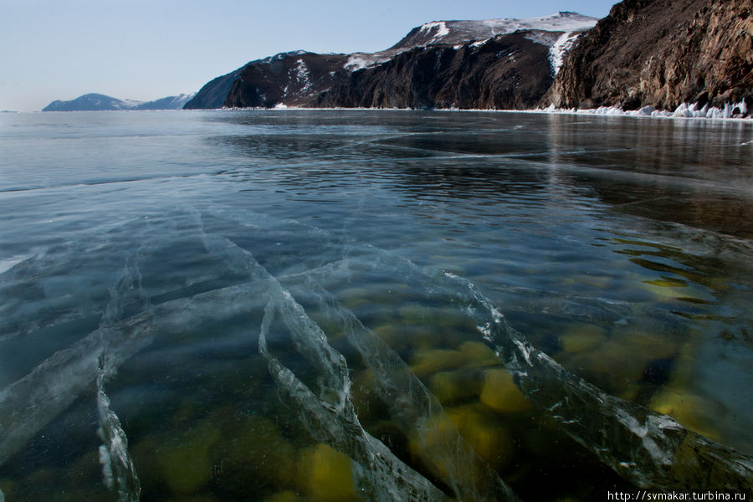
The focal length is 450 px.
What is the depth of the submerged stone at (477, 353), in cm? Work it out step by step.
Edge pixels: (458, 348), (500, 363)
Actual size ≈ 41.7 cm
Size in the image = √((500 − 458)² + (363 − 348)²) = 45 px
Distance = focal length × actual size ÷ size in the image = 450 × 41.7 ÷ 45 = 417.0 cm
